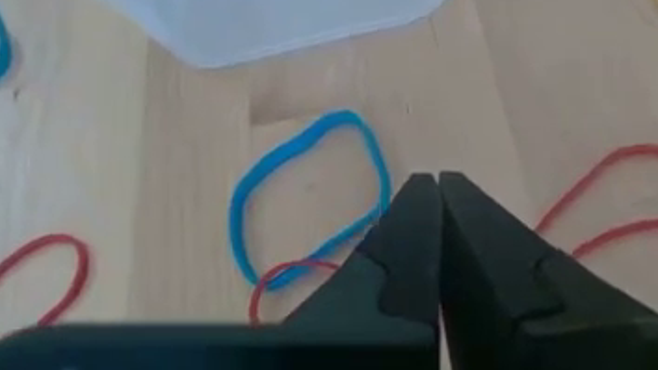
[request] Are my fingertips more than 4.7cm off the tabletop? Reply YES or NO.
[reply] YES
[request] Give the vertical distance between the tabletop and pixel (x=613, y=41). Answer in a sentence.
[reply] Relative to the tabletop, the height of pixel (x=613, y=41) is 0.0cm.
